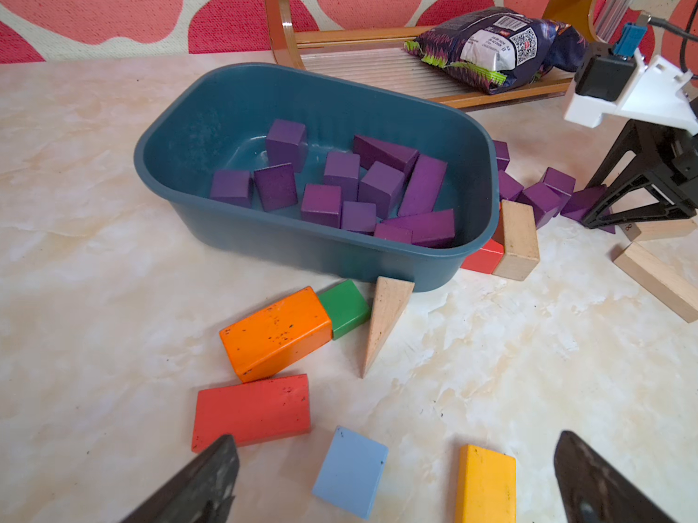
In a Ken Burns effect going from the yellow block at (486,478) to the red block at (259,410), does the view drift left or right? Left.
For a person standing where the camera is and facing the same way, which hand, left or right, is nearer to the yellow block at (486,478)? Right.
